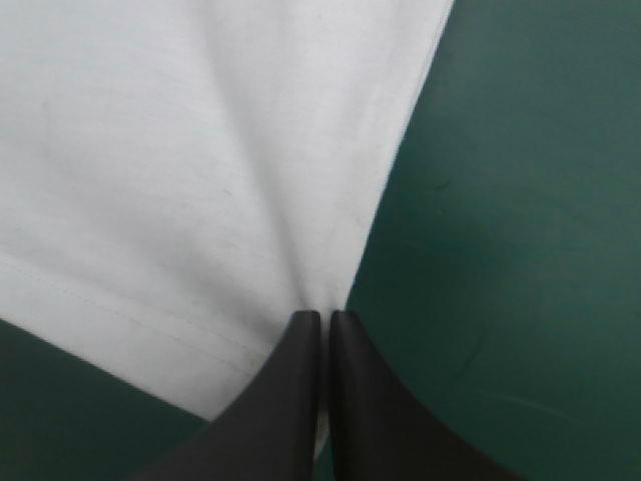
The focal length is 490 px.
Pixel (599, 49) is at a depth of 17 cm.
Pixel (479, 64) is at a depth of 18 cm.
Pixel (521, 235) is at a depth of 18 cm.
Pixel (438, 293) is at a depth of 19 cm.
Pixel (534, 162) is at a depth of 18 cm.
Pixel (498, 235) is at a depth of 18 cm.
